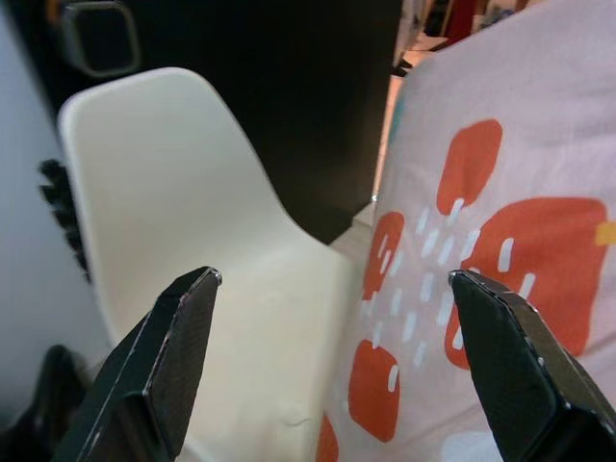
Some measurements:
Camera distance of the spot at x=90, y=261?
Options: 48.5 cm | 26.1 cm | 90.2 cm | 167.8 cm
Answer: 48.5 cm
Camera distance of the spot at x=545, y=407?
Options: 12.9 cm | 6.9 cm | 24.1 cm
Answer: 6.9 cm
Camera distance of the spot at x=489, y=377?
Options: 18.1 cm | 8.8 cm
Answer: 8.8 cm
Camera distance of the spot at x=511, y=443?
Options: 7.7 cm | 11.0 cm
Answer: 7.7 cm
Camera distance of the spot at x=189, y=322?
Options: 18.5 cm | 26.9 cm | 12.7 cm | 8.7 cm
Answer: 8.7 cm
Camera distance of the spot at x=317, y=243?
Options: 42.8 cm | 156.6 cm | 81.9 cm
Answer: 81.9 cm
